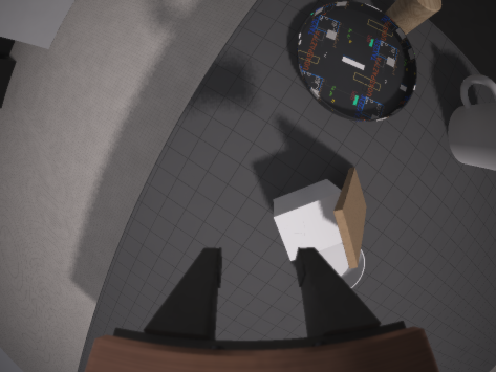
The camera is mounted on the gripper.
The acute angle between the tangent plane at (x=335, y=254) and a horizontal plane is 0 degrees.
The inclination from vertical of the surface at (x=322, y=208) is 90 degrees.
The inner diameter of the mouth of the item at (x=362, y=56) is 5 inches.
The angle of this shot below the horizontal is 78 degrees.
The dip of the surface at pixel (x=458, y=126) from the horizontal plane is 90 degrees.
